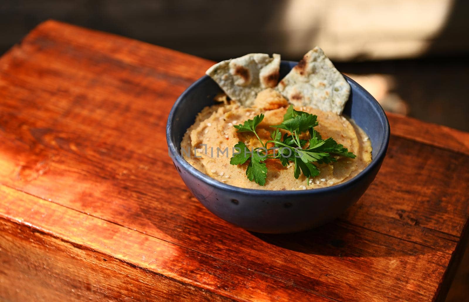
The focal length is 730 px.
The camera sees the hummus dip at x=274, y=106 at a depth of 55.4 centimeters.
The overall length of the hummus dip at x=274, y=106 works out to 13.5 centimeters.
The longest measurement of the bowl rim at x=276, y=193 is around 14.2 centimeters.
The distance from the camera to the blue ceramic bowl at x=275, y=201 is 46.7 centimeters.
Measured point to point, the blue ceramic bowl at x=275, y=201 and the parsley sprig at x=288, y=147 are 4.7 centimeters apart.
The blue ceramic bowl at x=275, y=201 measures 13.5 centimeters across.
